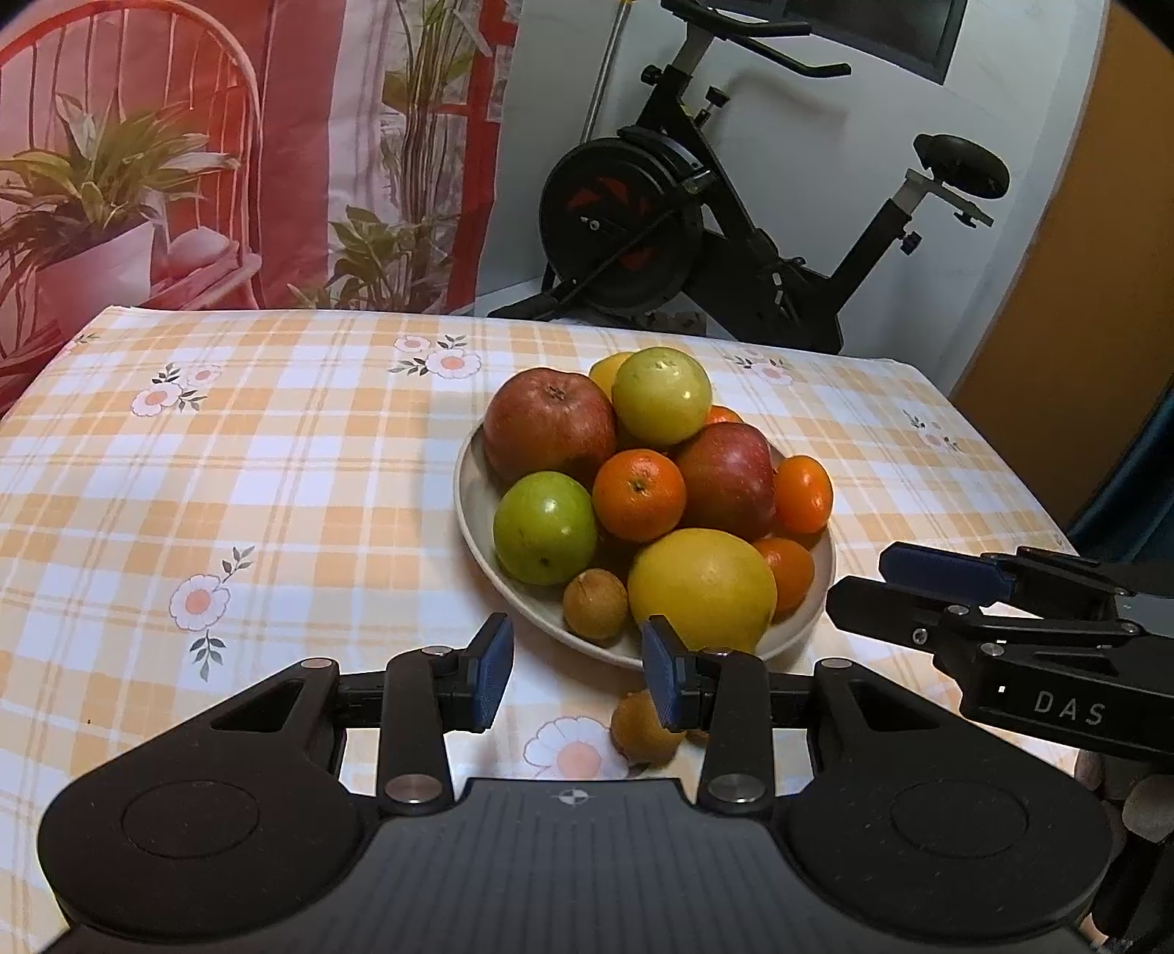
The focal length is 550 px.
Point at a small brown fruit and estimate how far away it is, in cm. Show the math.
Location: (595, 604)
Edge pixels: (567, 586), (627, 627)
Apparent size = √((627 − 567)² + (627 − 586)²) = 73 px
Actual size ≈ 2.9 cm
Depth = focal length × actual size / apparent size = 550 × 2.9 / 73 = 21.8 cm
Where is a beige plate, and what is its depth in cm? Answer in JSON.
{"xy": [470, 514], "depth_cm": 24.5}
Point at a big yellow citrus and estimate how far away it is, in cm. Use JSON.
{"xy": [701, 591], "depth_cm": 19.6}
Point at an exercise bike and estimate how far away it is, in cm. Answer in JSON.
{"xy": [698, 221], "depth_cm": 113.3}
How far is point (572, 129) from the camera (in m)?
1.310
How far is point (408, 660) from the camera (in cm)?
10.0
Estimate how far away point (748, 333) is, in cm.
123.7
